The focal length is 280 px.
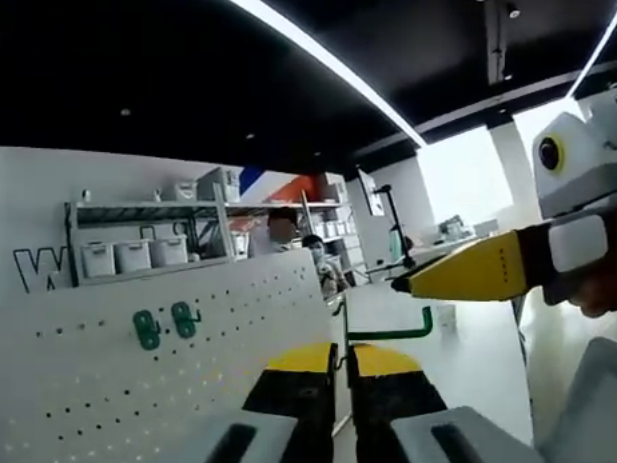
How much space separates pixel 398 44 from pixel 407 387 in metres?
3.324

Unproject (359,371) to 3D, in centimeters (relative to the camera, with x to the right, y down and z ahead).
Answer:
(1.6, 4.8, 8.6)

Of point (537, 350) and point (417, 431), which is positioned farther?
point (537, 350)

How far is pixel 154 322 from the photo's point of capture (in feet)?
0.888

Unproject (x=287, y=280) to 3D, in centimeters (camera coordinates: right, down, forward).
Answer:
(-3.6, 8.4, 47.3)

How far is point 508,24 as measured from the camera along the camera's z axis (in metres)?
2.033

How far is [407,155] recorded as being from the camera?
5.561 metres

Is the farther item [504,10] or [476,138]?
[476,138]

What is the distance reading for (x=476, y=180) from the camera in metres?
4.776

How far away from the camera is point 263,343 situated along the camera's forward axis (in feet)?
1.287

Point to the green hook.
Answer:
[394,335]

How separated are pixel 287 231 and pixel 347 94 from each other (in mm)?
2171

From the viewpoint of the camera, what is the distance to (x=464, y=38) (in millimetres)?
2354

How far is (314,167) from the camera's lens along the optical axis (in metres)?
5.227

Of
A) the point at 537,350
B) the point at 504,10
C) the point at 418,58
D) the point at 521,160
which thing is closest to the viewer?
the point at 537,350

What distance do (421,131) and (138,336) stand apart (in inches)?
211.21

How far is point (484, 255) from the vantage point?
0.103m

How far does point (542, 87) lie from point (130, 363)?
5.938 metres
